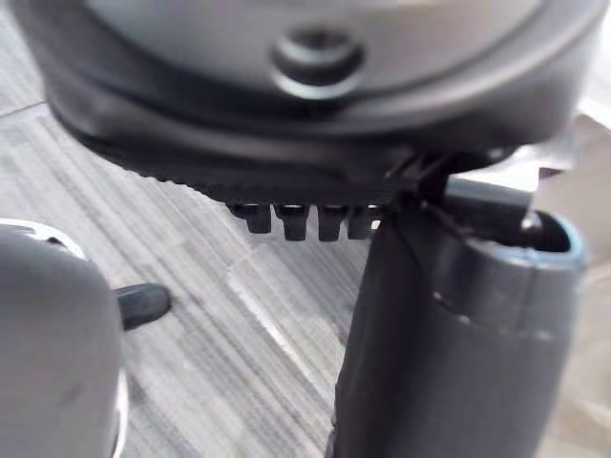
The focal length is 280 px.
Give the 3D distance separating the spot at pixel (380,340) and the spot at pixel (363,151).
~3.9 centimeters
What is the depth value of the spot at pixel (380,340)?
About 6.1 centimeters from the camera.
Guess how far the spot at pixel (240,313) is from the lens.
57.6 centimeters from the camera.
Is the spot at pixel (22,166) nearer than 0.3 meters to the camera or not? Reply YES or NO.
NO.
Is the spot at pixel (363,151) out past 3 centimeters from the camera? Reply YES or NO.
YES.
